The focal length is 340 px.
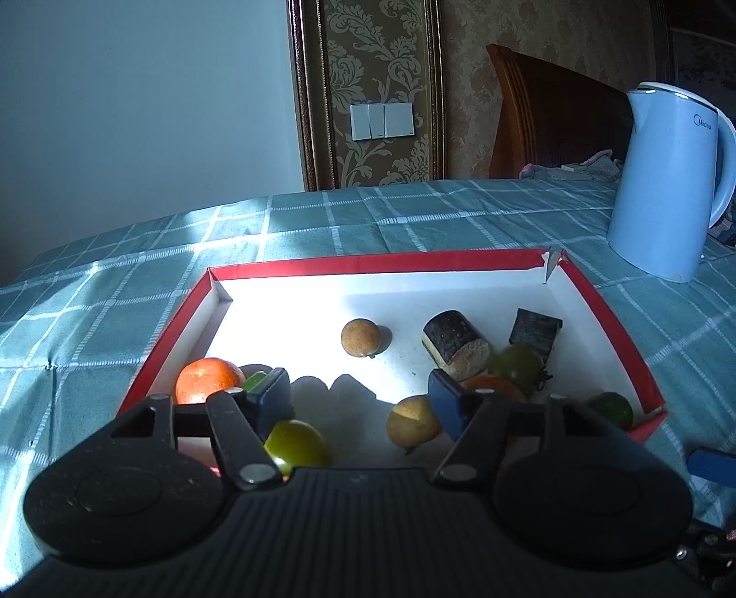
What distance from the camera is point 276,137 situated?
726mm

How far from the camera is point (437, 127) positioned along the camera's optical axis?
0.847 meters

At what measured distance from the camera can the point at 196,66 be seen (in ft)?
1.898

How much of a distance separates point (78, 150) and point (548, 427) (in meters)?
0.930

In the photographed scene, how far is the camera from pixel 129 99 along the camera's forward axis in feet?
1.823

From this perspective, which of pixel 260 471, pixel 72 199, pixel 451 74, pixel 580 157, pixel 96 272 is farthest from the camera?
pixel 580 157

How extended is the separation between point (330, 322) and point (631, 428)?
22.1 centimetres

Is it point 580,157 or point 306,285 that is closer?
point 306,285

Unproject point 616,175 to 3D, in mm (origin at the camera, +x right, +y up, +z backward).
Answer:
(1005, 451, -1001)

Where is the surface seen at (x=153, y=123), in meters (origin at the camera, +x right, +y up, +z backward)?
(-0.464, 0.379, -0.609)

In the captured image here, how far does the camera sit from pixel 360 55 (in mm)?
672

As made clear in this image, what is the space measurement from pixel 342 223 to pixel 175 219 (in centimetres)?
30.6

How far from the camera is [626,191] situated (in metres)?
0.318

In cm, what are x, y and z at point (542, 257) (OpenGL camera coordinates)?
(16.7, 3.1, -27.9)

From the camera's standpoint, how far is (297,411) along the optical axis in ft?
0.647

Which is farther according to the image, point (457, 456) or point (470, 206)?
point (470, 206)

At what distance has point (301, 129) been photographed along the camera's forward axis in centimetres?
69.5

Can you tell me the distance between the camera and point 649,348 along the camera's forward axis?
0.208 m

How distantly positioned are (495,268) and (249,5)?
75.9cm

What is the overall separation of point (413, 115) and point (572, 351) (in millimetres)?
772

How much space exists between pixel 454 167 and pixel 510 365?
37.08 inches

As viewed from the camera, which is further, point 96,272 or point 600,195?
point 600,195

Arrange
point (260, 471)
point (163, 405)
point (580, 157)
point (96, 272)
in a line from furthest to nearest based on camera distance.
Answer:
point (580, 157)
point (96, 272)
point (163, 405)
point (260, 471)
